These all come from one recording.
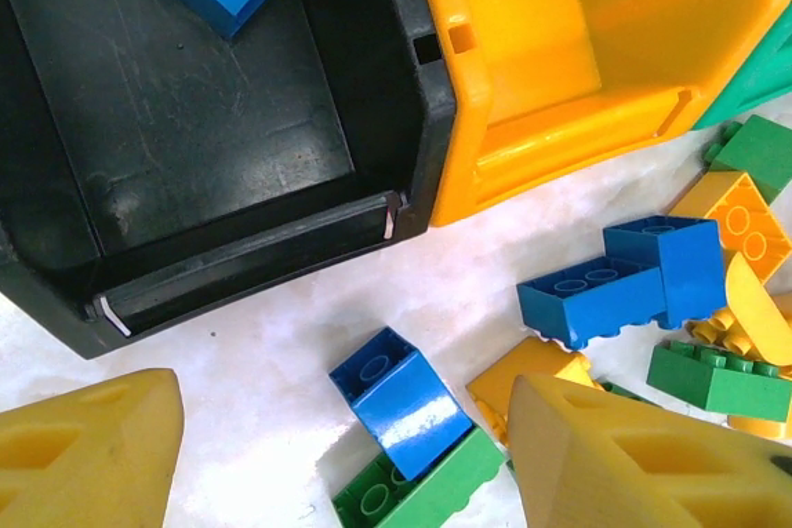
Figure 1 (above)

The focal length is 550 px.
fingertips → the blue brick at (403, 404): 108 millimetres
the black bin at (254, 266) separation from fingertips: 85 millimetres
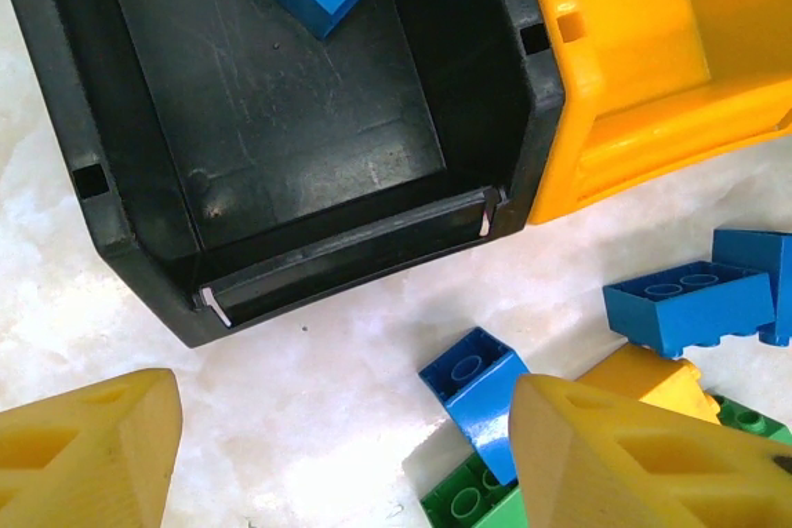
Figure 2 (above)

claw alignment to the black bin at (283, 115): 23 millimetres to the left, then 12 millimetres up
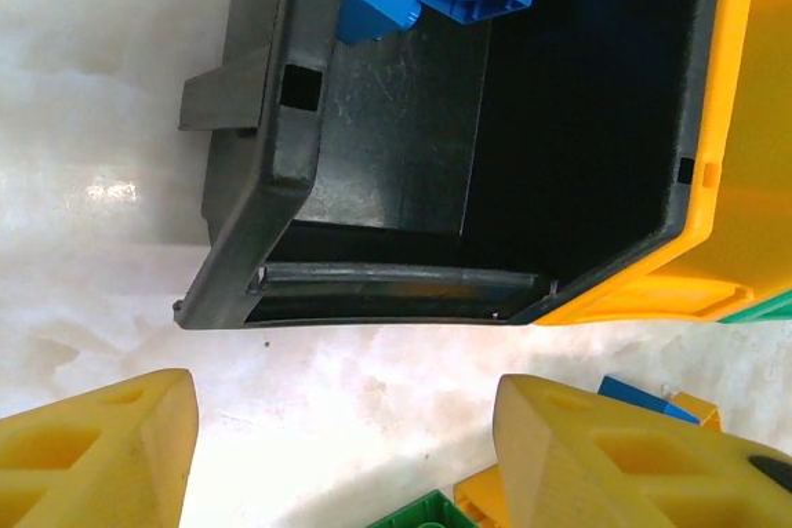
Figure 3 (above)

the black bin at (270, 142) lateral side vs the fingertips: left
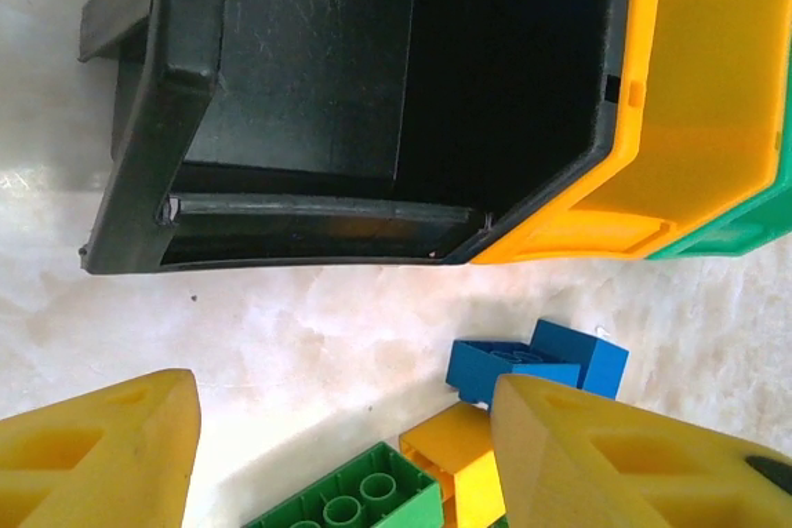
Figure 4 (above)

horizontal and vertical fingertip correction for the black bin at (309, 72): 12 millimetres to the left, then 32 millimetres up
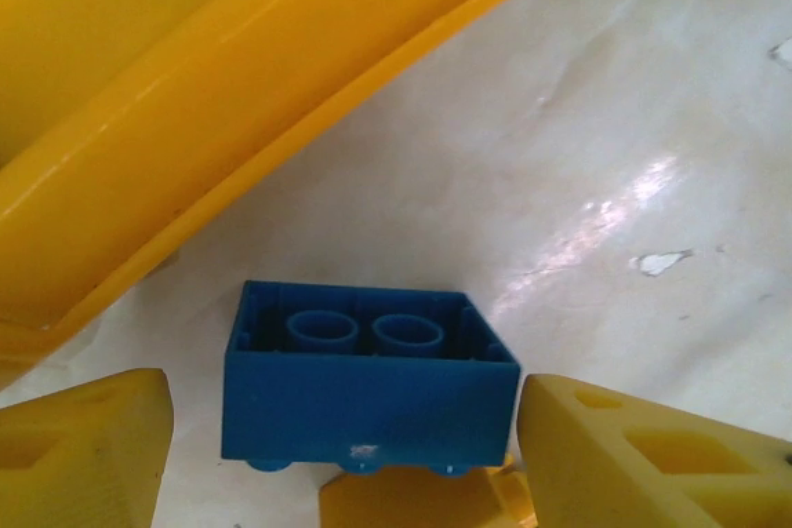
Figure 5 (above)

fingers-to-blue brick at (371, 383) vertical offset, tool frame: 9 millimetres up
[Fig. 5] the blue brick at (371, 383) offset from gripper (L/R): 4 millimetres to the right
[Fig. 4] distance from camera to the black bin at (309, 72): 177 millimetres
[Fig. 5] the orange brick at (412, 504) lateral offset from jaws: 13 millimetres to the right
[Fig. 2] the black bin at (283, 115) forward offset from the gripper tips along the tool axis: 128 millimetres
